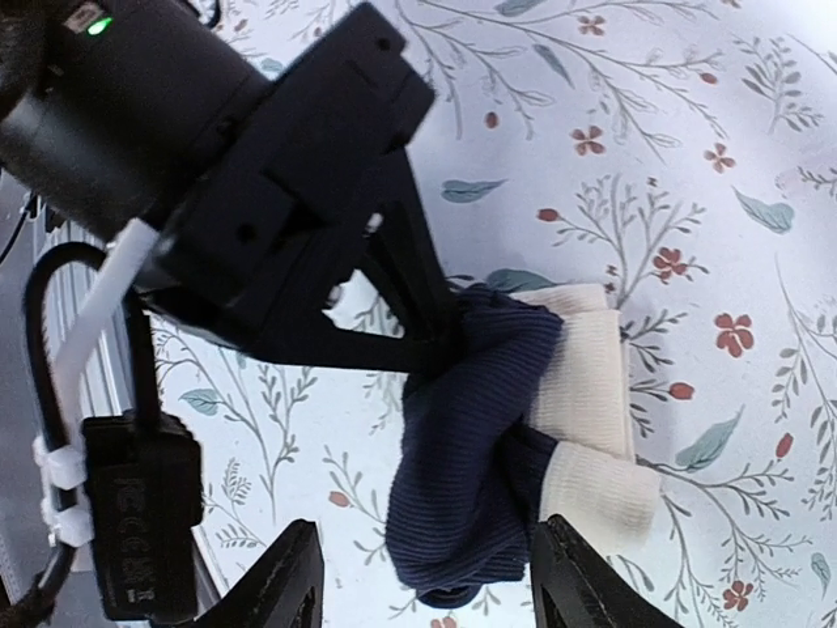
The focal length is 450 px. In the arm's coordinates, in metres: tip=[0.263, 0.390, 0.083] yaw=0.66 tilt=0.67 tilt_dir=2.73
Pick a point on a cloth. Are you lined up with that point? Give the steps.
Cloth: at (461, 520)
Spot straight below the gripper: (462, 503)
Gap right in the picture: about -0.001 m
Gap up in the picture: about -0.006 m
Picture right, in the arm's axes = (cos(yaw), sin(yaw)) = (cos(0.66), sin(0.66)) = (0.790, 0.613)
Picture up, in the arm's axes = (-sin(yaw), cos(yaw)) = (-0.613, 0.790)
Move = gap right * picture right + gap up * picture up = -0.001 * (0.790, 0.613) + (-0.006) * (-0.613, 0.790) = (0.003, -0.005) m
Target = tip + move = (0.263, 0.390) + (0.003, -0.005) = (0.266, 0.385) m
Length of the move = sqrt(0.003^2 + (-0.005)^2) = 0.006 m
Lined up (within 0.02 m)? 0.006 < 0.02, so yes
